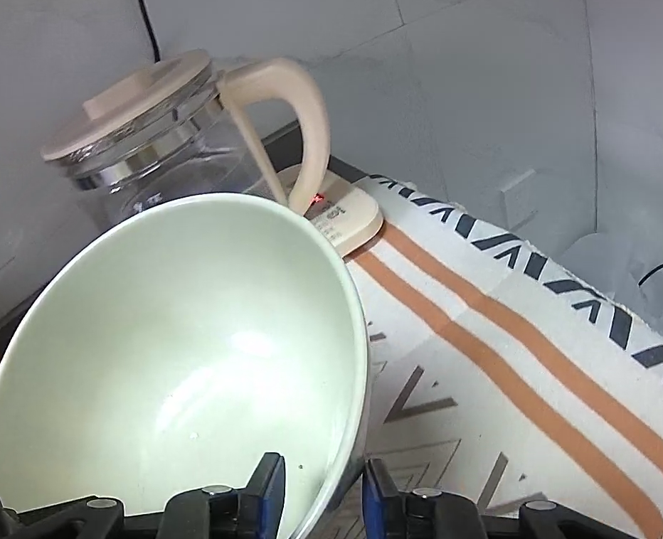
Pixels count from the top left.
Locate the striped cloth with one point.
(523, 370)
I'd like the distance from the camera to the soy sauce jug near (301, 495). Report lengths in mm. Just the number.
No soy sauce jug visible
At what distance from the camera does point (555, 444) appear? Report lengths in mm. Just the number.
272
